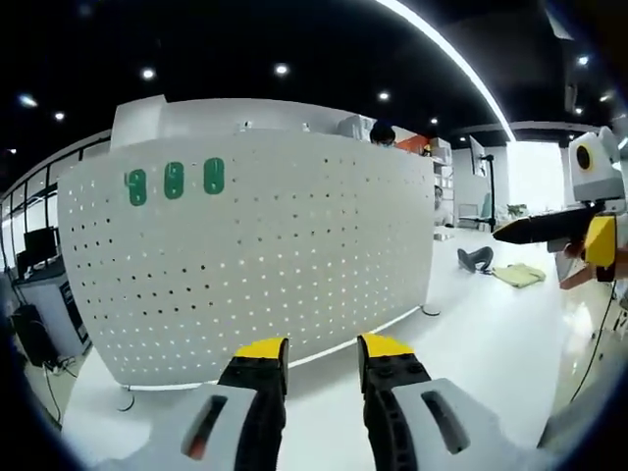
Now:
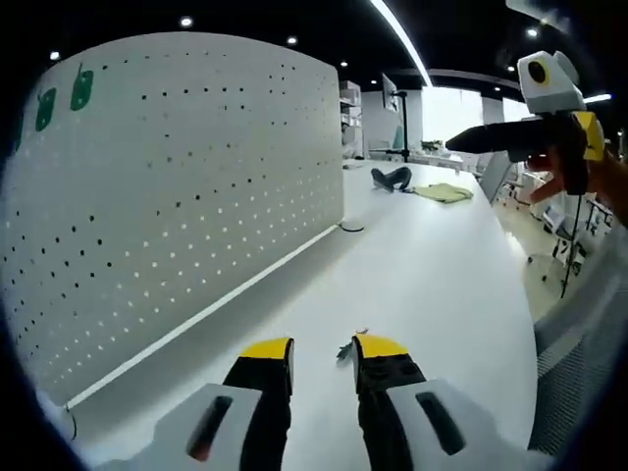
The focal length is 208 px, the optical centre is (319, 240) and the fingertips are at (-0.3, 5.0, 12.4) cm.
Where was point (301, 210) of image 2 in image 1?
[384, 288]
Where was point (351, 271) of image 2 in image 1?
[421, 352]
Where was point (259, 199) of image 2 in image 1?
[347, 277]
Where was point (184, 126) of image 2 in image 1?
[293, 212]
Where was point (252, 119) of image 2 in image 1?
[349, 211]
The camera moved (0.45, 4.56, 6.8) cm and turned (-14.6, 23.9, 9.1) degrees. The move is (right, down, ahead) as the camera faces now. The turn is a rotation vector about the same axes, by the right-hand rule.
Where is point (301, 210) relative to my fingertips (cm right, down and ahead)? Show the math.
Same point in image 1: (384, 288)
Lens distortion: too large to triangulate
Depth ≈ 36.4 cm
Right of the camera = (x − centre x) × depth ÷ focal length = (301 − 319) × 36.4 ÷ 208 = -3.1 cm
Down from the camera = (y − centre y) × depth ÷ focal length = (210 − 240) × 36.4 ÷ 208 = -5.2 cm
Offset = (right, down, depth) − fingertips = (-3.1, -5.2, 36.4) − (-0.3, 5.0, 12.4) = (-2.8, -10.2, 24.0) cm
Between the fingers? no
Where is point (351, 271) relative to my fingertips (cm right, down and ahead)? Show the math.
Same point in image 1: (421, 352)
Lens distortion: too large to triangulate
Depth ≈ 32.1 cm
Right of the camera ≈ 5.1 cm
Down from the camera ≈ 4.8 cm
Offset = (right, down, depth) − fingertips = (5.1, 4.8, 32.1) − (-0.3, 5.0, 12.4) = (5.4, -0.2, 19.7) cm
Between the fingers? no
